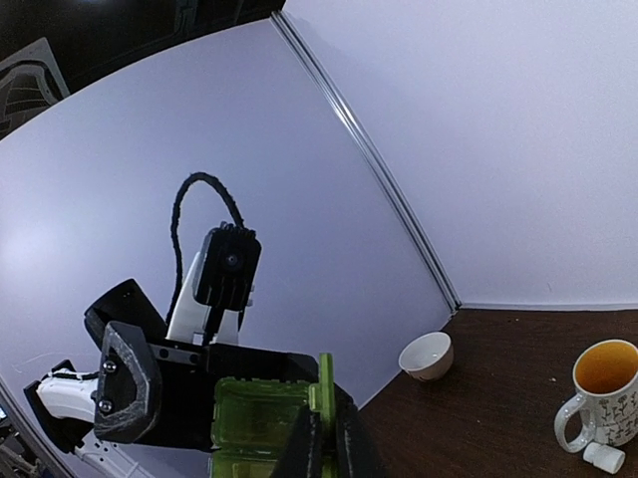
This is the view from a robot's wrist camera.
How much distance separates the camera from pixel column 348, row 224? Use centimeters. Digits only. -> 79.4
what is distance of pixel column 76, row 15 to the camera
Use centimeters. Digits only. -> 153.9
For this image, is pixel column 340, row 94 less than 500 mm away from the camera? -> No
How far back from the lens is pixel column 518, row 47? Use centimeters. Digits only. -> 41.4
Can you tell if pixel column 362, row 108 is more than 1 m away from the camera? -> No
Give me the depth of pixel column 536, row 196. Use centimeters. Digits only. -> 53.3
